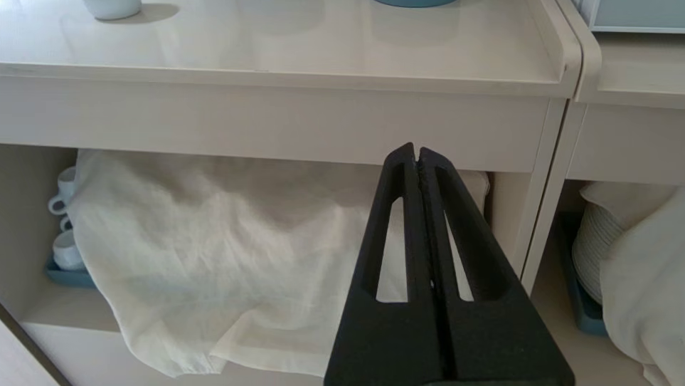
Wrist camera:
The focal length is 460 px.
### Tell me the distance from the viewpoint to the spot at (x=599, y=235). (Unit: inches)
Estimated at 28.8 in.

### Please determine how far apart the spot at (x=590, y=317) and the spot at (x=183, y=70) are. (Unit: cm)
That's roughly 71.3 cm.

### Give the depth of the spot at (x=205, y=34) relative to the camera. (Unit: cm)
Roughly 53.0 cm.

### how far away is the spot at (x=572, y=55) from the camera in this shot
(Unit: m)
0.378 m, roughly.

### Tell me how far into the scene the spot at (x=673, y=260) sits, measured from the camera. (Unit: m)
About 0.615 m.

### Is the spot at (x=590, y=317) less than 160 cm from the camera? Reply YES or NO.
YES

